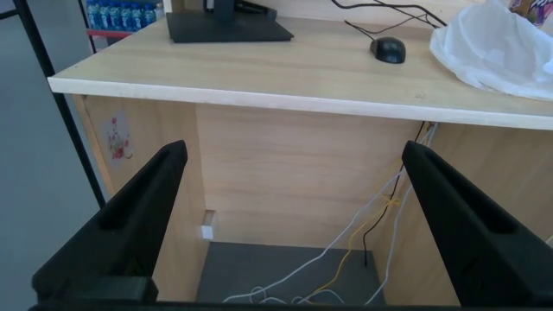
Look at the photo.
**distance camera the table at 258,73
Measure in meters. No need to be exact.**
The camera sees the table at 258,73 at a depth of 0.40 m.

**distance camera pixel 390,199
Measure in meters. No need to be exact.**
The camera sees pixel 390,199 at a depth of 1.05 m.

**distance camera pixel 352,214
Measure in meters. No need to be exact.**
The camera sees pixel 352,214 at a depth of 1.12 m.

